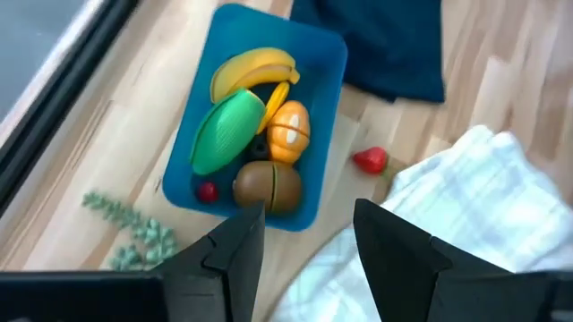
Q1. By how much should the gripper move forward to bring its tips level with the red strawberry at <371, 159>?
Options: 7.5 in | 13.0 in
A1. 7.5 in

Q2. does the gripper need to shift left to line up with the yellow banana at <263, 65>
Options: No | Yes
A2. Yes

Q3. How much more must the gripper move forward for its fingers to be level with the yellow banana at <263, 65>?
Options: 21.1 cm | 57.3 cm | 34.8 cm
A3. 21.1 cm

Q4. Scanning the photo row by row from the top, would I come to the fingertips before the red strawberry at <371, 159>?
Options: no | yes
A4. no

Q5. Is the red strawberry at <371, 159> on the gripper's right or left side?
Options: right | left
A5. right

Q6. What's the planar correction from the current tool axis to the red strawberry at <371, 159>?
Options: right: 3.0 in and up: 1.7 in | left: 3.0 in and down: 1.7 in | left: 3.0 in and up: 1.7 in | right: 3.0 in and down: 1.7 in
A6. right: 3.0 in and down: 1.7 in

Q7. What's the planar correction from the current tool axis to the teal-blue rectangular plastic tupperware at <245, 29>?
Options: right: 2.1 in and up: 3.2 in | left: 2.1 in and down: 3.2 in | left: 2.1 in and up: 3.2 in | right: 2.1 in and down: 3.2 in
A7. left: 2.1 in and up: 3.2 in

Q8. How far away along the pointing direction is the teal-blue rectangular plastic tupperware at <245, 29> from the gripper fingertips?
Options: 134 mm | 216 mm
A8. 216 mm

